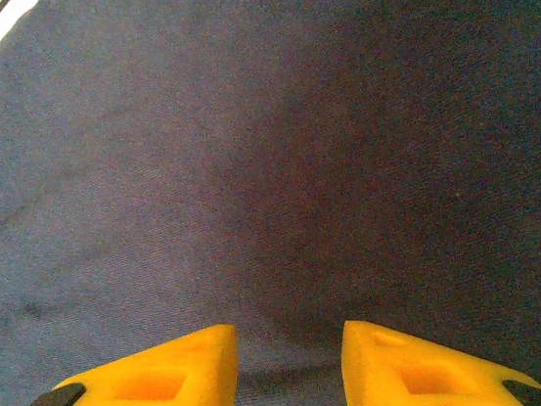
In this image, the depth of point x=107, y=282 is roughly 13.7 cm.
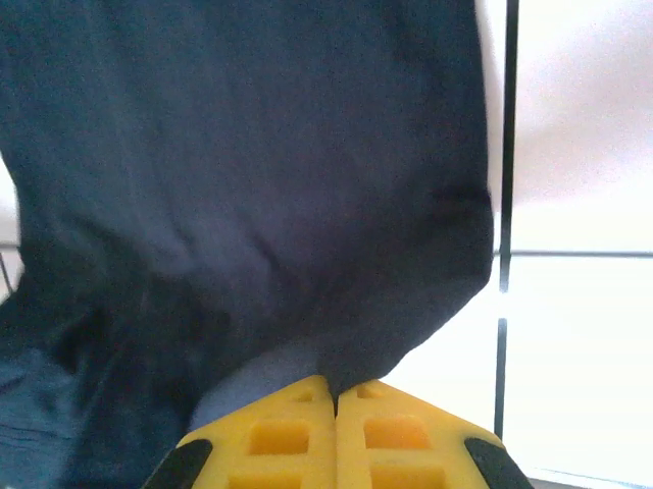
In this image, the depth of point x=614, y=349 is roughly 15.3 cm.
